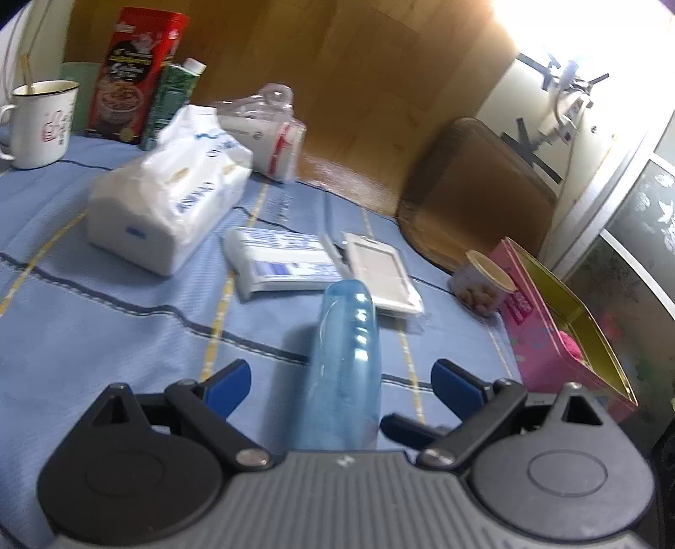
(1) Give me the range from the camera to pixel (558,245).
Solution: 0.704 metres
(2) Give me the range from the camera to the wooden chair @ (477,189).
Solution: 0.551 metres
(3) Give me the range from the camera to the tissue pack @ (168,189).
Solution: 0.176 metres
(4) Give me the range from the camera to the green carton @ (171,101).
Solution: 0.301 metres
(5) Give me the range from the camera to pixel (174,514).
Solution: 0.040 metres
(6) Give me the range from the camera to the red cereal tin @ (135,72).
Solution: 0.254 metres
